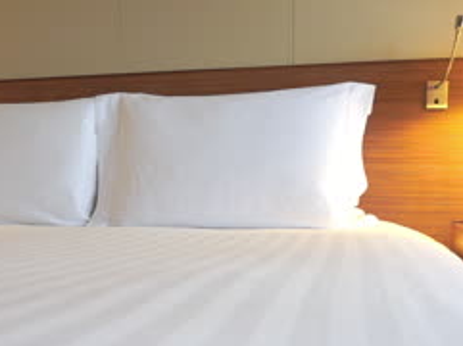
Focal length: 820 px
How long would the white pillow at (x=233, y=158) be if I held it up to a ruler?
0.74 m
